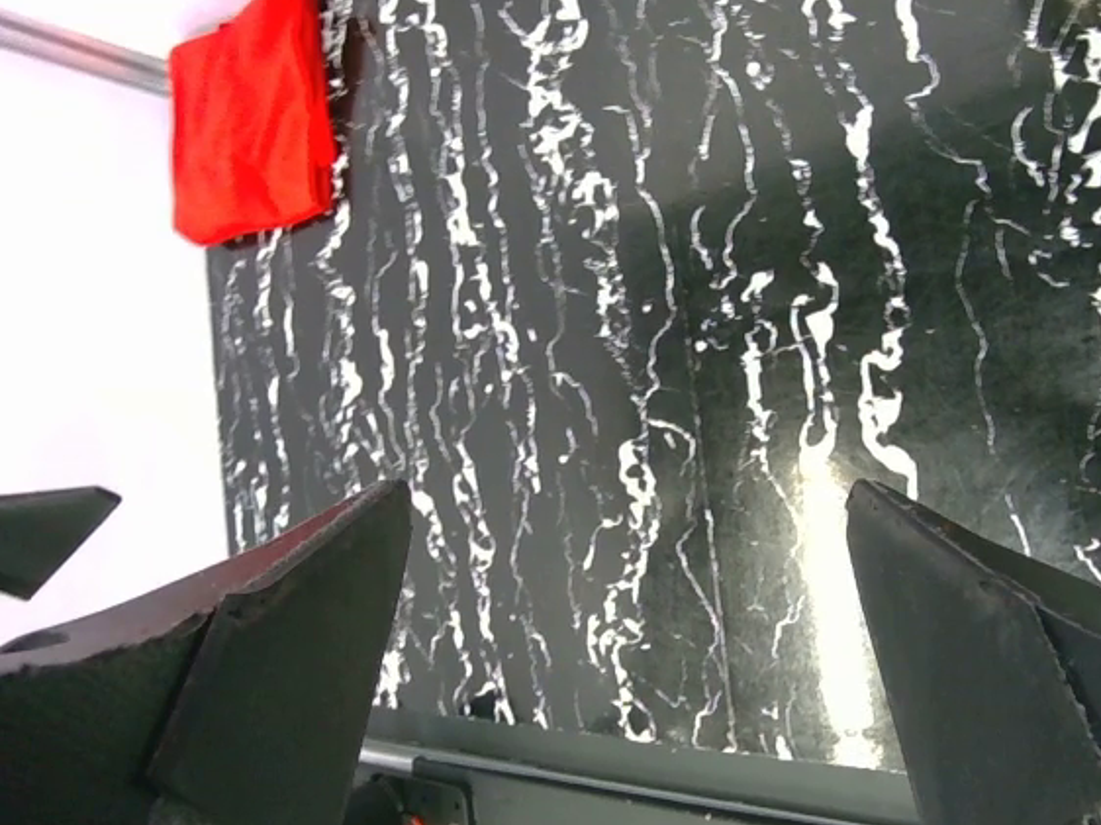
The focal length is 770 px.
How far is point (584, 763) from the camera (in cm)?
54.8
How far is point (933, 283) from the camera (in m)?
0.411
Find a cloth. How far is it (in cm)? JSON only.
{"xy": [255, 142], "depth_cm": 73.2}
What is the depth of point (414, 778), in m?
0.634
